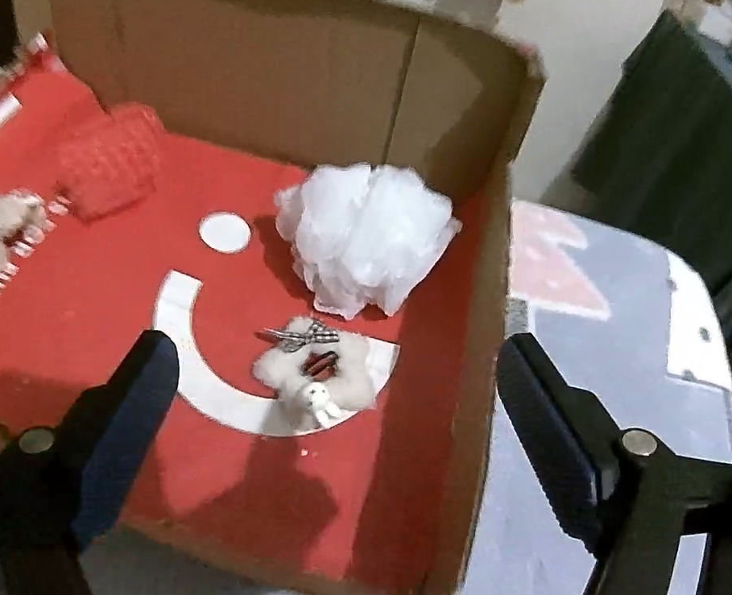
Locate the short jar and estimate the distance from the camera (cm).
I can't spot any short jar.
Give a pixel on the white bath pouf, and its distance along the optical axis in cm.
(366,241), 25 cm
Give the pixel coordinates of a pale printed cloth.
(595,291)
